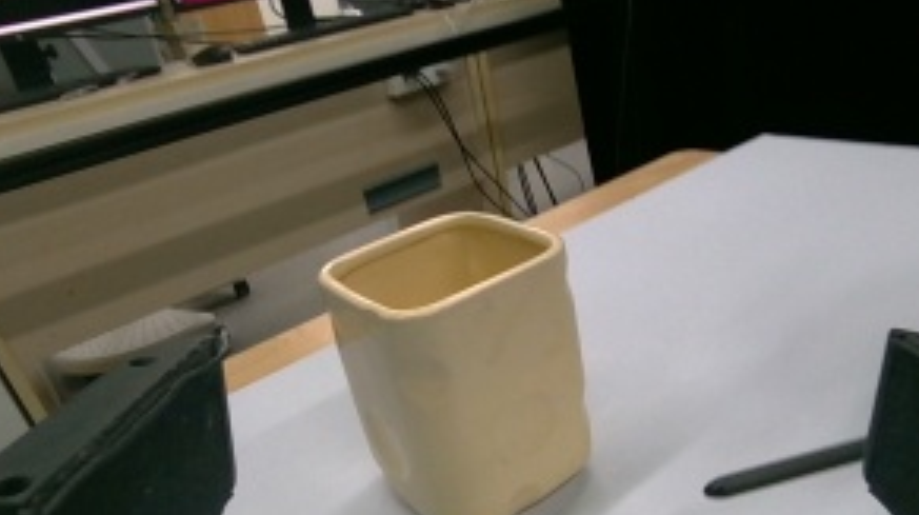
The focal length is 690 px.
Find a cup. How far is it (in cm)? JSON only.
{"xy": [462, 368], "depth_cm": 24.1}
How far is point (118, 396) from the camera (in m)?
0.075
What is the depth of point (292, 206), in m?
1.511
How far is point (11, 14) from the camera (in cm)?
141.5
